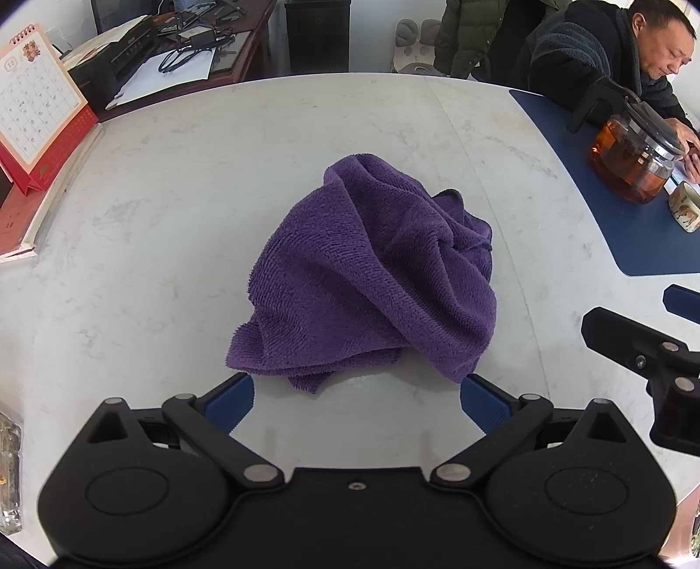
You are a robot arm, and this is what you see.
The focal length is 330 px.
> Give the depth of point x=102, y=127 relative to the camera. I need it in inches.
14.6 in.
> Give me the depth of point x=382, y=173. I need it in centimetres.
25.4 cm.
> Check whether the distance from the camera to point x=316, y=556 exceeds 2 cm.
Yes.
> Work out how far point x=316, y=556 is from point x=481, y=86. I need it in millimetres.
611 mm.
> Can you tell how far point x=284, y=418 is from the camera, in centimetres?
21.4 cm.
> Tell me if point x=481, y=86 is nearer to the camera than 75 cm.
Yes.
